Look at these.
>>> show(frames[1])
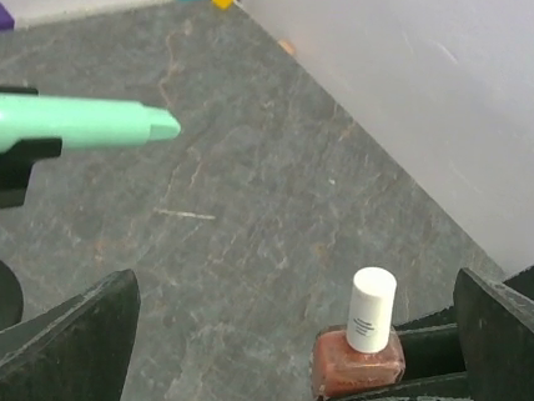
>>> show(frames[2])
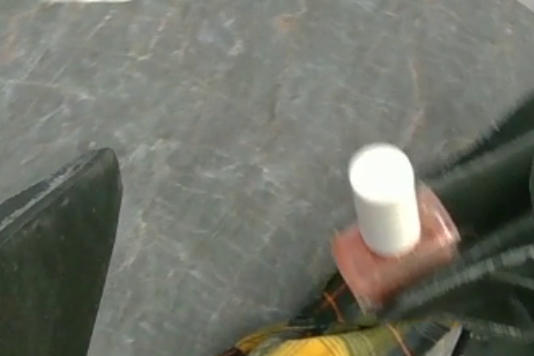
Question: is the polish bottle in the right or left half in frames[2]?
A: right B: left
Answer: A

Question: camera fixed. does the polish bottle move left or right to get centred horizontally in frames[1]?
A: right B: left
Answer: B

